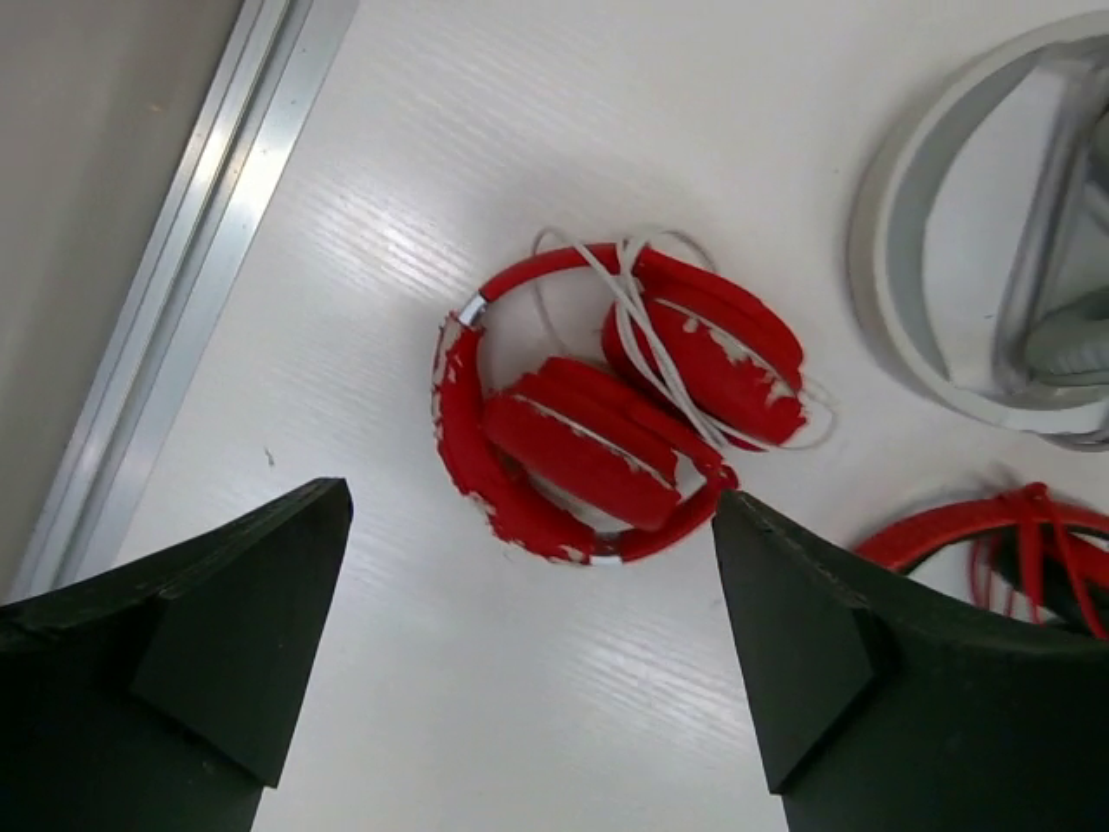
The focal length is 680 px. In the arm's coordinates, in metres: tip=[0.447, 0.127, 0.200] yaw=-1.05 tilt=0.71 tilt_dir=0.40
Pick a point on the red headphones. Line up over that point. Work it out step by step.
Red headphones: at (579, 425)
Where the gripper would land: (510, 405)
Offset right in the picture: about 0.027 m
Offset up in the picture: about -0.007 m
Picture right, in the arm's axes = (cos(yaw), sin(yaw)) = (cos(-1.05), sin(-1.05)) = (0.498, -0.867)
Picture up, in the arm's axes = (-sin(yaw), cos(yaw)) = (0.867, 0.498)
Move = offset right * picture right + offset up * picture up = 0.027 * (0.498, -0.867) + (-0.007) * (0.867, 0.498) = (0.007, -0.027) m
Target = tip + move = (0.447, 0.127) + (0.007, -0.027) = (0.454, 0.100) m
Length of the move = sqrt(0.007^2 + (-0.027)^2) = 0.028 m
Already lined up (within 0.02 m)? 0.028 >= 0.02, so no
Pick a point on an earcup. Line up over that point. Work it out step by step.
Earcup: at (1068, 342)
Where the gripper would land: (510, 405)
Offset right in the picture: about 0.251 m
Offset up in the picture: about 0.024 m
Picture right, in the arm's axes = (cos(yaw), sin(yaw)) = (cos(-1.05), sin(-1.05)) = (0.498, -0.867)
Picture up, in the arm's axes = (-sin(yaw), cos(yaw)) = (0.867, 0.498)
Move = offset right * picture right + offset up * picture up = 0.251 * (0.498, -0.867) + 0.024 * (0.867, 0.498) = (0.146, -0.206) m
Target = tip + move = (0.447, 0.127) + (0.146, -0.206) = (0.593, -0.079) m
Length of the move = sqrt(0.146^2 + (-0.206)^2) = 0.252 m
Already lined up (within 0.02 m)? 0.252 >= 0.02, so no
